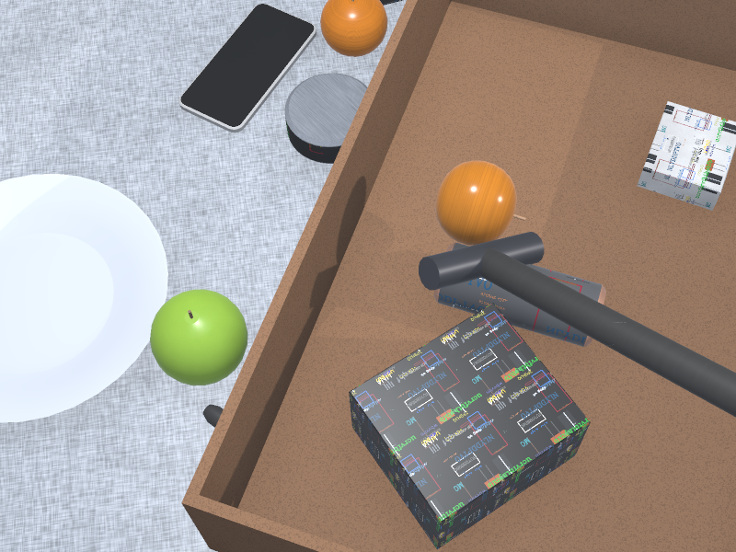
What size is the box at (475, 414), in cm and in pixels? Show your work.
Real size ~ 14.6 cm
Edges: (386, 475), (545, 367)
Size in pixels = sqrt((545 - 386)**2 + (475 - 367)**2) = 192 px
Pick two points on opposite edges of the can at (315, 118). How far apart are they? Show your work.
Real size ~ 8.3 cm
Edges: (300, 153), (336, 74)
Size in pixels = sqrt((336 - 300)**2 + (153 - 74)**2) = 87 px
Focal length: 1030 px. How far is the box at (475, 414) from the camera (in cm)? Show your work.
Distance from the camera = focal length * real size / size in pixels = 1030 * 14.6 / 192 = 78.3 cm
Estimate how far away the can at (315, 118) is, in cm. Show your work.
Distance from the camera = focal length * real size / size in pixels = 1030 * 8.3 / 87 = 98.3 cm
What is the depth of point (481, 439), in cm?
74.6
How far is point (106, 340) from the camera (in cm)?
87.0
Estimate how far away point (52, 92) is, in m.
1.01
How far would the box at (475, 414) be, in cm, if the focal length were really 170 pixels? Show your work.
Distance from the camera = focal length * real size / size in pixels = 170 * 14.6 / 192 = 12.9 cm
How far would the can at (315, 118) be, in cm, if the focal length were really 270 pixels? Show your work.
Distance from the camera = focal length * real size / size in pixels = 270 * 8.3 / 87 = 25.8 cm
